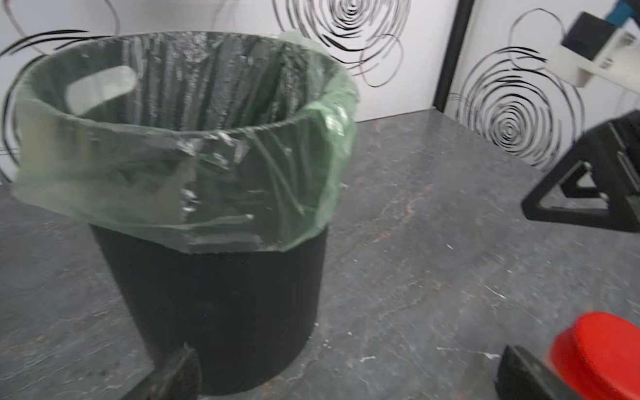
Q: How far does the camera sit from the red lid at (x=616, y=374) in cm? Tell me briefly.
A: Measured from the camera, the red lid at (x=616, y=374) is 20.2 cm away.
Q: I need the actual distance from the red lid at (x=616, y=374) to the point at (x=24, y=263), not the on-screen one. (in cm) Tell me briefly.
A: The estimated distance from the point at (x=24, y=263) to the red lid at (x=616, y=374) is 57.4 cm.
Q: The point at (x=82, y=390) is how far from the camera in cm? Tell me briefly.
A: The point at (x=82, y=390) has a depth from the camera of 31.7 cm.
Q: what depth is the point at (x=303, y=0) at
(in cm) Tell me briefly.
A: The estimated depth of the point at (x=303, y=0) from the camera is 59.4 cm.
Q: is the point at (x=521, y=57) nearer to camera compared to the point at (x=48, y=271)
A: no
